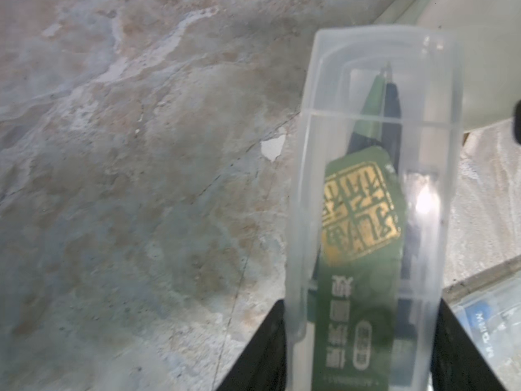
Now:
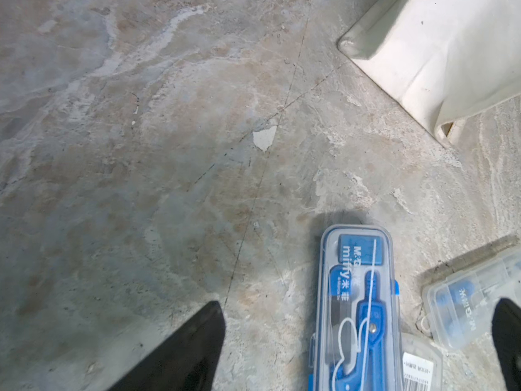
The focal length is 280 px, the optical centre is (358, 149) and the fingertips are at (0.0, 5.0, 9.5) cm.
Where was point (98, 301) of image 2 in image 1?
[96, 320]
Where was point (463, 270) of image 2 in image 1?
[479, 291]
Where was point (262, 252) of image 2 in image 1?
[268, 269]
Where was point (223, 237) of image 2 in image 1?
[228, 253]
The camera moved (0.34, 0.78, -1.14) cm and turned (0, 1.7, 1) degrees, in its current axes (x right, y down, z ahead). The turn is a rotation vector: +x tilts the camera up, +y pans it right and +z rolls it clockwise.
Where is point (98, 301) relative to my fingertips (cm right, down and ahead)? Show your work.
Same point in image 1: (96, 320)
Lens distortion: small
With the camera's turn undone = (96, 320) rotated by (0, -1.7, -1) degrees = (83, 330)
Shift in y = 330 - 301 = 29 px
Pixels from centre = 330 - 149 = 181 px
Depth = (focal length · move down - pixels from centre · move ahead) / shift = (280 · 0.78 - 181 · (-1.14)) / 29 = (218.4 - (-206.34)) / 29 = 424.74 / 29 = 14.6 cm
Right of the camera ≈ -13.6 cm
Down from the camera ≈ 7.4 cm
Offset = (right, down, depth) - fingertips = (-13.6, 7.4, 14.6) - (0.0, 5.0, 9.5) = (-13.6, 2.4, 5.1) cm
Between the fingers? no
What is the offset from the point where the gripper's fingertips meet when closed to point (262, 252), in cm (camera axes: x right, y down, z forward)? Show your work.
Same point in image 1: (268, 269)
Lens distortion: small
With the camera's turn undone = (268, 269) rotated by (0, -1.7, -1) degrees = (261, 272)
Shift in y = 272 - 252 = 20 px
Pixels from centre = 272 - 149 = 123 px
Depth = (focal length · move down - pixels from centre · move ahead) / shift = (280 · 0.78 - 123 · (-1.14)) / 20 = (218.4 - (-140.22)) / 20 = 358.62 / 20 = 17.9 cm
Right of the camera ≈ -6.2 cm
Down from the camera ≈ 6.1 cm
Offset = (right, down, depth) - fingertips = (-6.2, 6.1, 17.9) - (0.0, 5.0, 9.5) = (-6.2, 1.1, 8.4) cm
Between the fingers? no
